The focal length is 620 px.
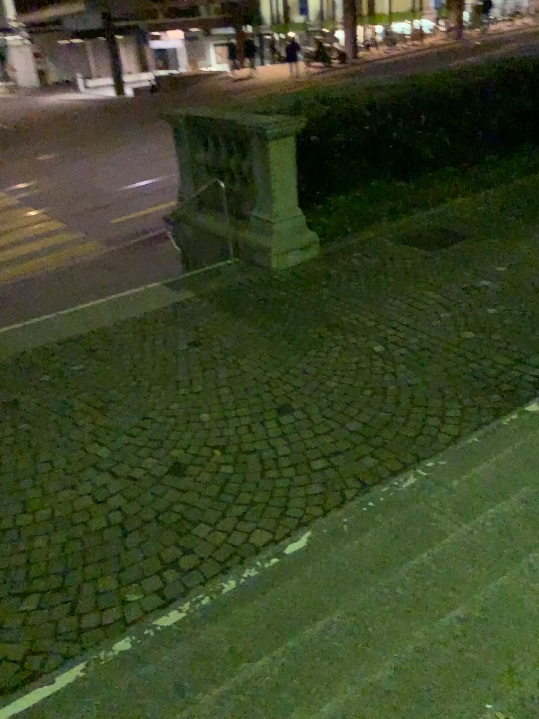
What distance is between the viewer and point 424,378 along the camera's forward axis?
4.33 meters

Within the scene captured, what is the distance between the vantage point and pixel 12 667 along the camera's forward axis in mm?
2526

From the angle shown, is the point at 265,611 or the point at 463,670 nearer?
the point at 463,670

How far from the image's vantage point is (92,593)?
288cm

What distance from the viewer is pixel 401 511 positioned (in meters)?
2.94

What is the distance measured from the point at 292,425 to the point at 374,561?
1.51 meters

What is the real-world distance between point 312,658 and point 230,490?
58.7 inches

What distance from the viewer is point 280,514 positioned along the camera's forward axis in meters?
3.23

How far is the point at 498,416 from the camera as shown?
3.77 metres

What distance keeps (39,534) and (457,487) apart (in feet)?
7.05

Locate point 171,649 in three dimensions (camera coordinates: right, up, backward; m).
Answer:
(-0.37, -1.09, -2.35)

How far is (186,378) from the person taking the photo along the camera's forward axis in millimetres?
4625

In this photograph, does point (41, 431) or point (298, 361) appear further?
point (298, 361)

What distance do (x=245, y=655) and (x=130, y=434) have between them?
2083 millimetres

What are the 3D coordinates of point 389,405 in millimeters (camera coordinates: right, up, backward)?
(784, -300, -4076)

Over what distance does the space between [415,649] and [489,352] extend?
3.07 meters

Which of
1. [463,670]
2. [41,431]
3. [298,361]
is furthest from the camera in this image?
[298,361]

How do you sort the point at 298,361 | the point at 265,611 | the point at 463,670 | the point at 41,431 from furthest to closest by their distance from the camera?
the point at 298,361 > the point at 41,431 > the point at 265,611 > the point at 463,670

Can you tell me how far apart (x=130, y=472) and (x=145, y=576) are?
85cm

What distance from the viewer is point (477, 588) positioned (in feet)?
6.99

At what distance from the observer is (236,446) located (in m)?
3.82

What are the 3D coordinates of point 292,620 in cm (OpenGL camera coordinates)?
(8, -95, -228)
